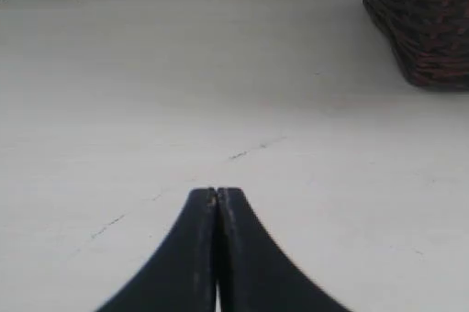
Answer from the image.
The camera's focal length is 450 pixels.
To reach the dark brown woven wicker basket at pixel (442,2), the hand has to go right.
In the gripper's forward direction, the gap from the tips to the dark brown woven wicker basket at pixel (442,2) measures 0.303 m.
